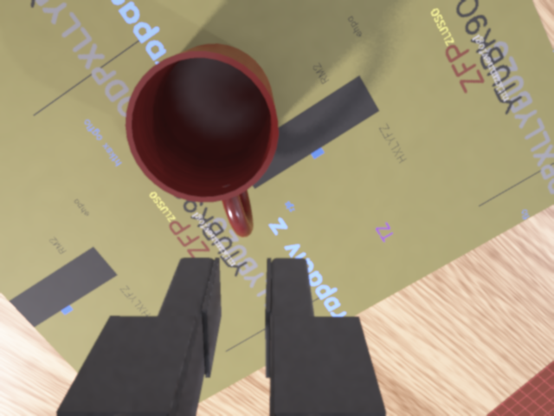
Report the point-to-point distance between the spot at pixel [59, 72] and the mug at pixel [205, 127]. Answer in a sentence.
A string stretched from the spot at pixel [59, 72] to the mug at pixel [205, 127] would measure 9.9 centimeters.
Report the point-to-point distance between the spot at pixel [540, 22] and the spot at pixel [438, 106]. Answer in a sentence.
A string stretched from the spot at pixel [540, 22] to the spot at pixel [438, 106] would measure 8.0 centimeters.
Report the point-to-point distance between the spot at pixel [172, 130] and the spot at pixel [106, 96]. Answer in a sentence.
A string stretched from the spot at pixel [172, 130] to the spot at pixel [106, 96] would measure 4.7 centimeters.
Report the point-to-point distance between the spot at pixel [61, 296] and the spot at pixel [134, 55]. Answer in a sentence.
A string stretched from the spot at pixel [61, 296] to the spot at pixel [134, 55] would measure 18.6 centimeters.
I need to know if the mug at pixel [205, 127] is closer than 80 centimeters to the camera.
yep
